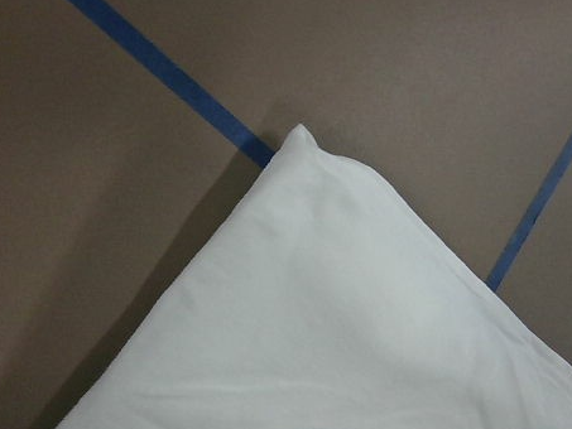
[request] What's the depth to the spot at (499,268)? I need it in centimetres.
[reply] Its depth is about 33.0 cm.
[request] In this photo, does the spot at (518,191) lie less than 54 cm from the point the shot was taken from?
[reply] yes
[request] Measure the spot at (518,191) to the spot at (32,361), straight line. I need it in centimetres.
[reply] Close to 26.2 cm.
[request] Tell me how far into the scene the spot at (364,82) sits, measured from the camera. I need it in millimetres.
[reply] It's about 291 mm away.
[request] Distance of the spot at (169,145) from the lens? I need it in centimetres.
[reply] The depth is 25.7 cm.
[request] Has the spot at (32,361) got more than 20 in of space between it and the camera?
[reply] no
